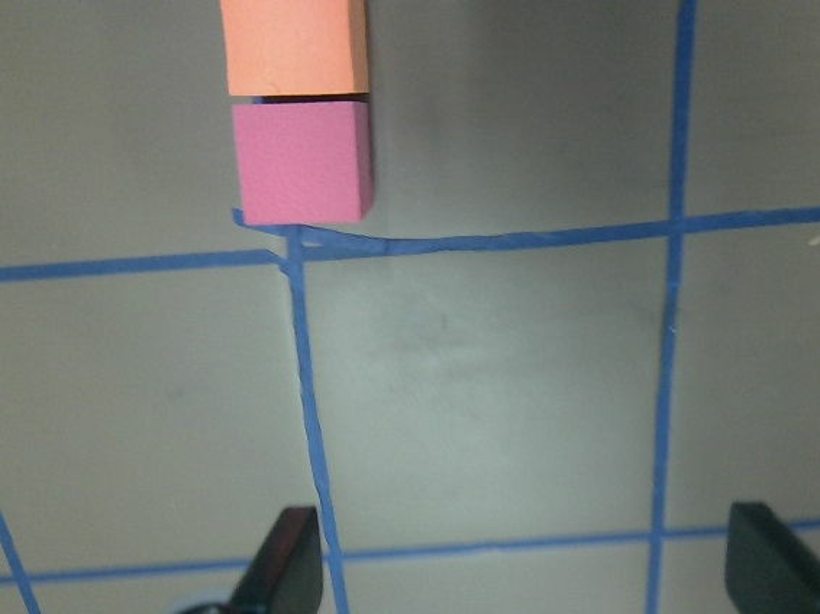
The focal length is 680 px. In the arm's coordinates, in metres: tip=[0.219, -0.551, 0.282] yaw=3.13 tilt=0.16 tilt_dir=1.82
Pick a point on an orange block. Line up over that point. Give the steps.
Orange block: at (287, 47)
Spot straight below the gripper: (484, 250)
Error right in the picture ≈ -0.091 m
Error up in the picture ≈ 0.112 m
Picture right, in the arm's axes = (cos(yaw), sin(yaw)) = (cos(3.13), sin(3.13)) = (-1.000, 0.012)
Picture up, in the arm's axes = (-sin(yaw), cos(yaw)) = (-0.012, -1.000)
Move = error right × picture right + error up × picture up = -0.091 × (-1.000, 0.012) + 0.112 × (-0.012, -1.000) = (0.090, -0.113) m
Goal = tip + move = (0.219, -0.551) + (0.090, -0.113) = (0.309, -0.664) m
Length of the move = √(0.090² + (-0.113)²) = 0.144 m
Lined up before the move (within 0.02 m)? 0.144 ≥ 0.02, so no
